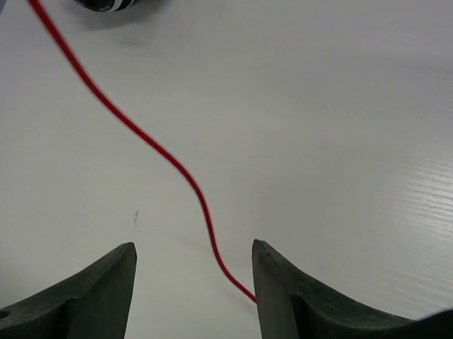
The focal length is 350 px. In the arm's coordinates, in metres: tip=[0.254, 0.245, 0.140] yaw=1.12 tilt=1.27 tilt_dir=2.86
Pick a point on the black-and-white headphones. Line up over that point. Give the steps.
Black-and-white headphones: pixel (118, 3)
Going straight down, the gripper lands at: (277, 281)
Offset right in the image ≈ -0.140 m
Offset up in the image ≈ 0.300 m
Image right, in the arm's axes = (cos(yaw), sin(yaw)) = (cos(1.12), sin(1.12)) = (0.436, 0.900)
Image up, in the arm's axes = (-sin(yaw), cos(yaw)) = (-0.900, 0.436)
Move = offset right * image right + offset up * image up = -0.140 * (0.436, 0.900) + 0.300 * (-0.900, 0.436) = (-0.331, 0.005) m
New position = tip + move = (0.254, 0.245) + (-0.331, 0.005) = (-0.077, 0.250) m
Distance to move = sqrt((-0.331)^2 + 0.005^2) = 0.331 m
Lined up before the move (within 0.02 m)? 0.331 >= 0.02, so no
